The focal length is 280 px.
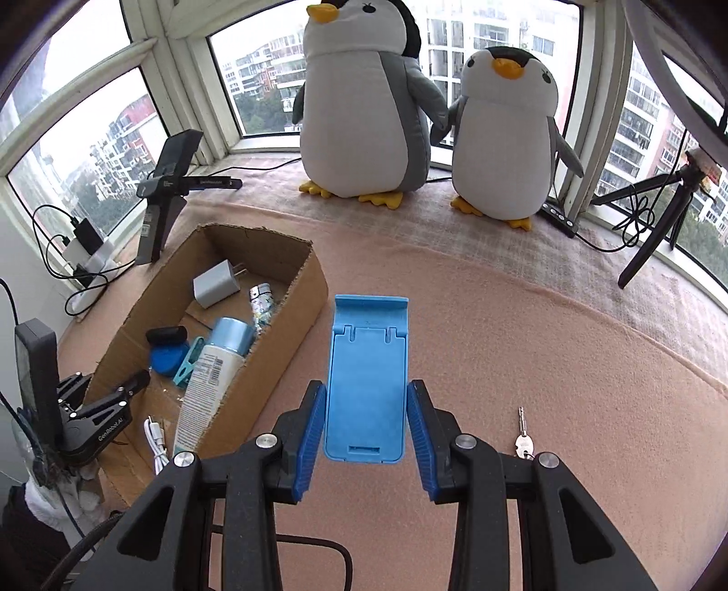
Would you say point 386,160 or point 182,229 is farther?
point 182,229

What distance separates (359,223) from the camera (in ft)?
1.060

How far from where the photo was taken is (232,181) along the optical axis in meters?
0.392

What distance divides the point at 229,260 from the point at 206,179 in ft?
0.530

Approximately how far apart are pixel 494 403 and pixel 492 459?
0.490 ft

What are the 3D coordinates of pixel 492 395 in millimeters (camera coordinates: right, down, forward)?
(101, 63, 202)

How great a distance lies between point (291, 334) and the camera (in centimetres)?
21.5

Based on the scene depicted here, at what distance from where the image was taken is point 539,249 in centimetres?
27.7

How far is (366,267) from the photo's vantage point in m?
0.284

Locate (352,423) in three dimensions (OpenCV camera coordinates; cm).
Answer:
(-0.5, 4.4, 10.9)

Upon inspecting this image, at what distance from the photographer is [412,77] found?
0.220 metres

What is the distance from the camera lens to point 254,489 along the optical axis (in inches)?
2.24

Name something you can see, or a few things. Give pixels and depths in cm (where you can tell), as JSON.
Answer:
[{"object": "key", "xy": [523, 439], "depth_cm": 17.6}, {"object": "cardboard box", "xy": [300, 318], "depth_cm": 22.2}, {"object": "tripod", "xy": [668, 219]}, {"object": "blue phone stand", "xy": [369, 378], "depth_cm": 11.7}]

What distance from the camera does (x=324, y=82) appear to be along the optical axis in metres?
0.232

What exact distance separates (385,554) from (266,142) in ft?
2.183

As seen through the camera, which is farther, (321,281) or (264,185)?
(264,185)

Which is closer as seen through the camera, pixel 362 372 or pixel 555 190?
pixel 362 372

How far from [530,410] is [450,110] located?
1.033ft
